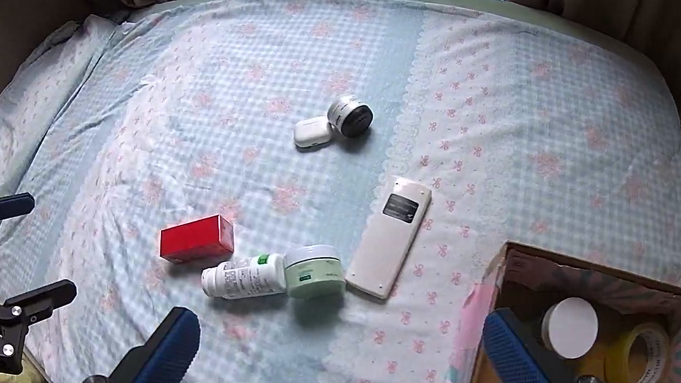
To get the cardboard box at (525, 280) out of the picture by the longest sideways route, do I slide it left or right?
left
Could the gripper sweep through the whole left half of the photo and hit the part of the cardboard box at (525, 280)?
no
